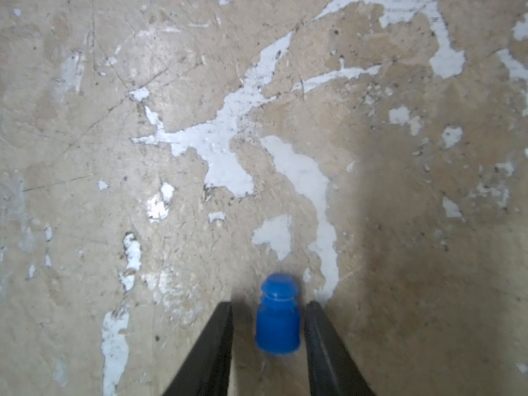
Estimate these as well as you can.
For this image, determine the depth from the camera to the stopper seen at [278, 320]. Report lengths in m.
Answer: It's roughly 0.087 metres from the lens.
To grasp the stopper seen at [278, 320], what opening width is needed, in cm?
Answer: 1.5 centimetres
